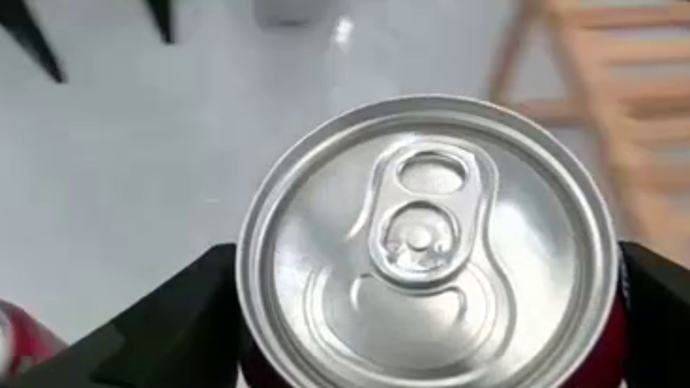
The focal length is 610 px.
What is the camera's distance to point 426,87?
0.56 m

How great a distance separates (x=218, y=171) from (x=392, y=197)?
1.410ft

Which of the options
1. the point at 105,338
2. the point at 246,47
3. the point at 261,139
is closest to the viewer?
the point at 105,338

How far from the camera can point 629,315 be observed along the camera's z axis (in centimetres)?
9.4

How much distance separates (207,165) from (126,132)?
0.261ft

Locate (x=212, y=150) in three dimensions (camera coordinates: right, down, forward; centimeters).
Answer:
(-11.0, -3.6, 51.8)

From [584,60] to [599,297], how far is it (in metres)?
0.29

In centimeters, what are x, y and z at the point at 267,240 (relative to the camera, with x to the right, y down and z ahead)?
(-1.2, 0.7, 9.4)

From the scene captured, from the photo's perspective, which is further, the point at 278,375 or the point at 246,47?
the point at 246,47

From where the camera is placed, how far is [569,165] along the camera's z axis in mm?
92

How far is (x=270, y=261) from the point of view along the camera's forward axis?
0.09 meters

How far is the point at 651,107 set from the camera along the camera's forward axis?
1.087ft

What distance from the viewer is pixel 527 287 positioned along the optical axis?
0.278 ft

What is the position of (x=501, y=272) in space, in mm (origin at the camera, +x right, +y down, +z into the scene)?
(22, 11, 86)

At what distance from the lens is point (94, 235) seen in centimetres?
47.5

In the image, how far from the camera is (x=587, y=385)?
0.271ft

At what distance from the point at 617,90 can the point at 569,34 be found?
4.7 centimetres

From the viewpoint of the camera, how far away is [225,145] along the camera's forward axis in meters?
0.52

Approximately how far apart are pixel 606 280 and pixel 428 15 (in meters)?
0.56

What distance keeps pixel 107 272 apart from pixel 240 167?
0.13 m

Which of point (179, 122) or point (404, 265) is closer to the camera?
point (404, 265)

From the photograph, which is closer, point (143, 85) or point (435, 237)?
point (435, 237)

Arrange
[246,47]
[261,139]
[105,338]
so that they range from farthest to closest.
[246,47] > [261,139] > [105,338]
